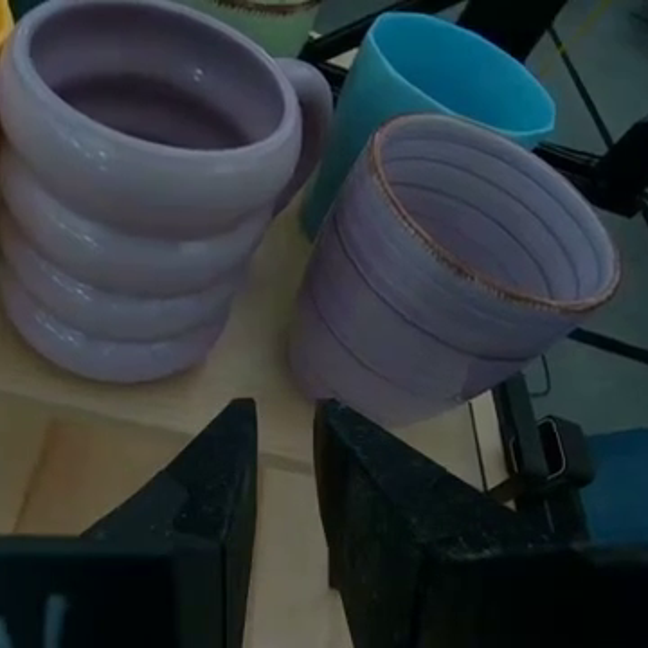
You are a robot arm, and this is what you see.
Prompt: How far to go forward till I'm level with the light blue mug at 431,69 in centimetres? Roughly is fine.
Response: 21 cm

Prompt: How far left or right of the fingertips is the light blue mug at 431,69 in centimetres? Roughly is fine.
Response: Right by 8 cm

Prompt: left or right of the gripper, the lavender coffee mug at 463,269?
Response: Right

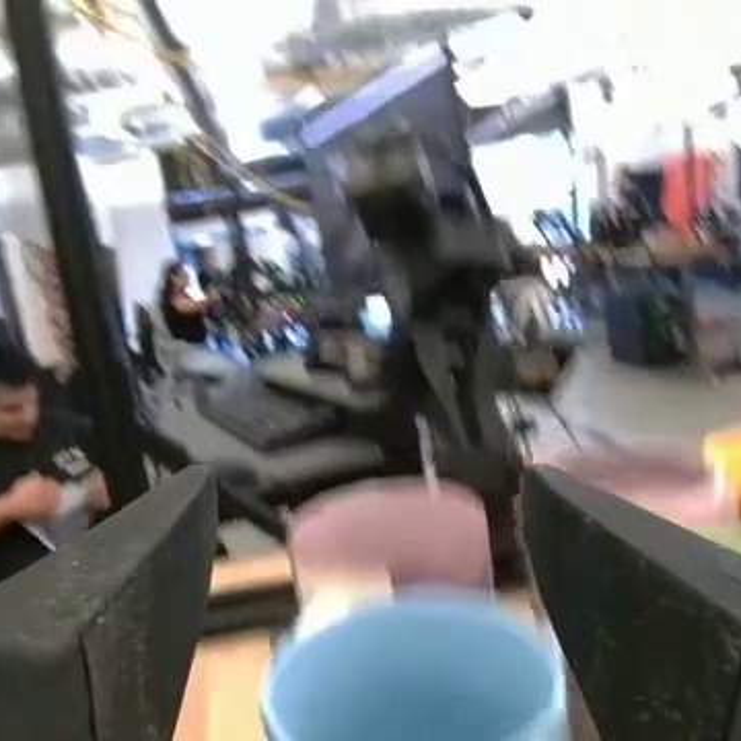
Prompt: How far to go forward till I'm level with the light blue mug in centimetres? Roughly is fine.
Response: 8 cm

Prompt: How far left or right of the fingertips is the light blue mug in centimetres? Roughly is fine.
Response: Right by 3 cm

